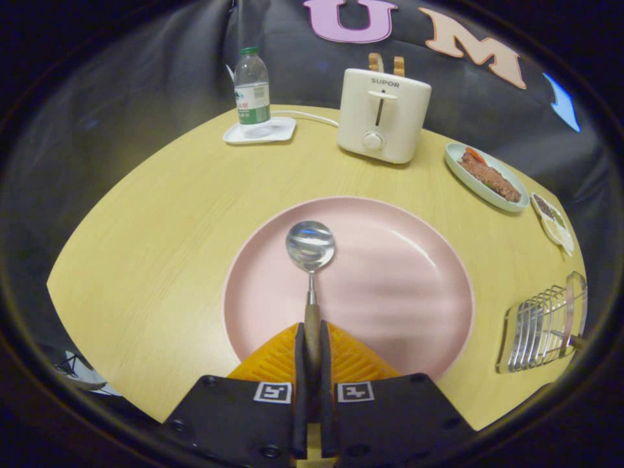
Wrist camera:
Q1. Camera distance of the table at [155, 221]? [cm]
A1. 24.5

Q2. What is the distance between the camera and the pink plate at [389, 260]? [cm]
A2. 20.2

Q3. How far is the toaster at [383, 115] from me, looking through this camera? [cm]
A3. 24.5

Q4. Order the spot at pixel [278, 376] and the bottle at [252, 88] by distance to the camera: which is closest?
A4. spot at pixel [278, 376]

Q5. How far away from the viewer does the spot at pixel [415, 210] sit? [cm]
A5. 25.7

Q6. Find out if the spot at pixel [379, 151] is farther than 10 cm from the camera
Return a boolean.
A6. true

